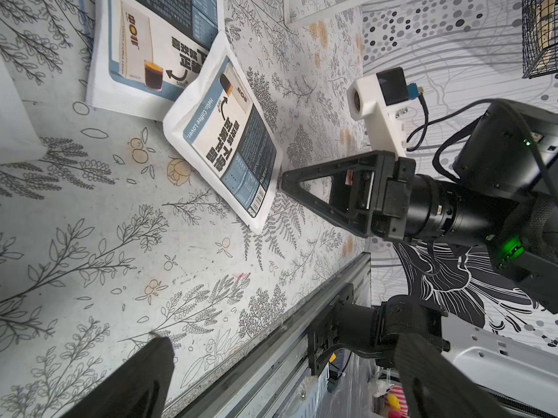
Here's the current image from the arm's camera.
Q1. Going by the picture from the wrist, should the gripper shift up or shift down to point at the flat pouch at (155,45)?
A1. up

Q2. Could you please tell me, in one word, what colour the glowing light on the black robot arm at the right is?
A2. Green

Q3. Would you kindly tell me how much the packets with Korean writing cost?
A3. I'm sorry, but I can't tell the price of the packets from this photo.

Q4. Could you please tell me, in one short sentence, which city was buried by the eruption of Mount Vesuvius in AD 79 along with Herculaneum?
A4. Pompeii was buried along with Herculaneum.

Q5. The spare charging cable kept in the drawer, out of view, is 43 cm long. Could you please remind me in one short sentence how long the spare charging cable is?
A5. The spare charging cable is 43 cm long.

Q6. Do you need to move left to be aligned with the flat pouch at (155,45)?
A6. Yes.

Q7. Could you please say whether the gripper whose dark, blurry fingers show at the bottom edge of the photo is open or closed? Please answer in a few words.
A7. It looks open.

